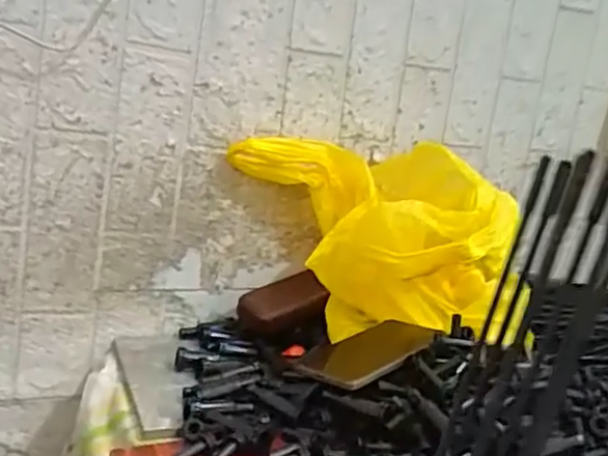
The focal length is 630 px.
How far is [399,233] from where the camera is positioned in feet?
1.88

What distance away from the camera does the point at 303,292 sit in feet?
2.46

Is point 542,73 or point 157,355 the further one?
point 542,73

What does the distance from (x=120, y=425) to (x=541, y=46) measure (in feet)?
2.28

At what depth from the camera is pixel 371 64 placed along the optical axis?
0.77 m

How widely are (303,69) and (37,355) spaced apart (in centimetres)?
44.8

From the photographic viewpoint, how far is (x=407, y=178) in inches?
30.34

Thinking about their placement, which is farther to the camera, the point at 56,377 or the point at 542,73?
the point at 542,73

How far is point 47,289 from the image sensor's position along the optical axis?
0.70 meters

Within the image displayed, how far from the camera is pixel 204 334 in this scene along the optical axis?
761mm

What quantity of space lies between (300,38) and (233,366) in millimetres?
380

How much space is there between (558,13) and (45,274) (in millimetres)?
710

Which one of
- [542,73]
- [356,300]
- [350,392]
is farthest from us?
[542,73]

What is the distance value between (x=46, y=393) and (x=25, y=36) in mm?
392

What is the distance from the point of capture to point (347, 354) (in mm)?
682

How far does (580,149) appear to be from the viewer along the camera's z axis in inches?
37.89

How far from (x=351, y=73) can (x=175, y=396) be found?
0.42 metres

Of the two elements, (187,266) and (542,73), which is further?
(542,73)

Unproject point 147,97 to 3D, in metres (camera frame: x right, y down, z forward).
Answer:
(-0.171, -0.143, 0.693)

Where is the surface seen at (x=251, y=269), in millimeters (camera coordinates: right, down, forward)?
(-66, 53, 794)

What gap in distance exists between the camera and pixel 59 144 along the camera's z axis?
670 millimetres

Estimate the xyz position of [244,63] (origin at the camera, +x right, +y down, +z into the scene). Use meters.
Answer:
(-0.068, -0.189, 0.726)

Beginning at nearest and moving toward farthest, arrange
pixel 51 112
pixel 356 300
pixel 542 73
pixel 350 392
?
1. pixel 350 392
2. pixel 51 112
3. pixel 356 300
4. pixel 542 73
